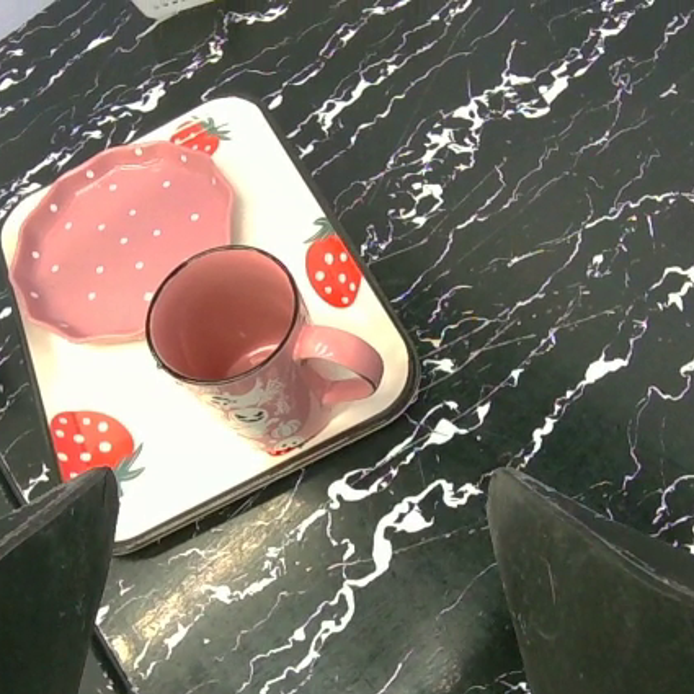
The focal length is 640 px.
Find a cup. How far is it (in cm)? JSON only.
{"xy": [231, 330], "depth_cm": 39.4}
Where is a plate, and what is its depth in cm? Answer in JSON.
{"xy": [123, 219], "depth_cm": 53.9}
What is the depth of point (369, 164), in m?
0.522
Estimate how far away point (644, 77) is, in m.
0.495
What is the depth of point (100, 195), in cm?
55.7
